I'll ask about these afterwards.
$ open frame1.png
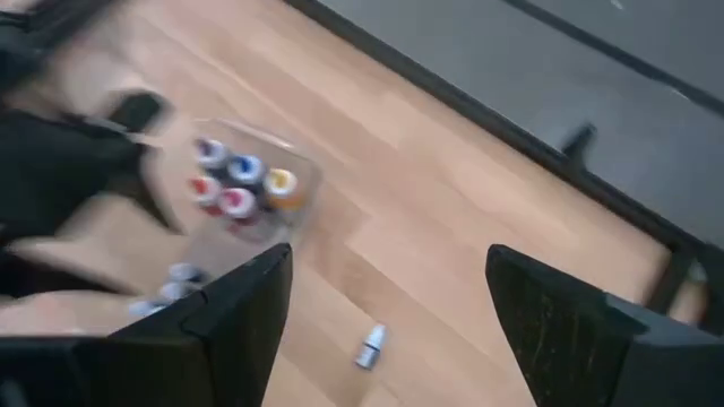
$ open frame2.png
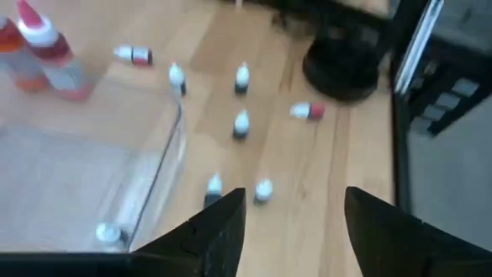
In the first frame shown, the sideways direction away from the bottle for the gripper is right.
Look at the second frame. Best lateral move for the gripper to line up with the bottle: left.
